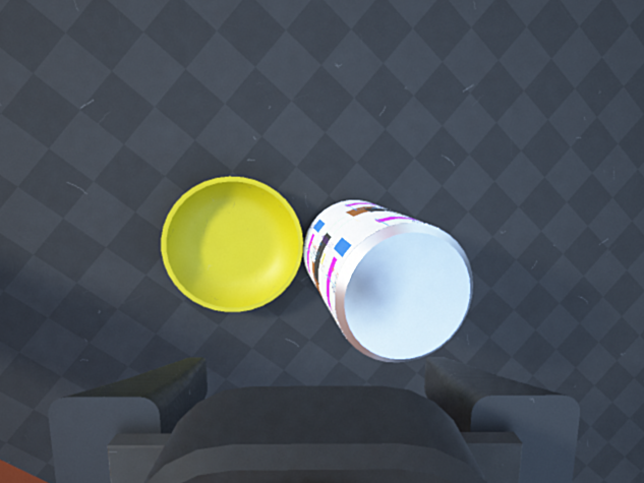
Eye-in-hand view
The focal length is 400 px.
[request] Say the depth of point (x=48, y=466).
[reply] 29.5 centimetres.
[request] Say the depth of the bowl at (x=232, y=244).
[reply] 28.3 centimetres.
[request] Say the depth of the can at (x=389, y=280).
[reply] 19.5 centimetres.
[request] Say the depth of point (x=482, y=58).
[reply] 29.4 centimetres.
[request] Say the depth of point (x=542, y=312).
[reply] 35.1 centimetres.
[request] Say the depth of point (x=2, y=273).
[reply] 26.2 centimetres.
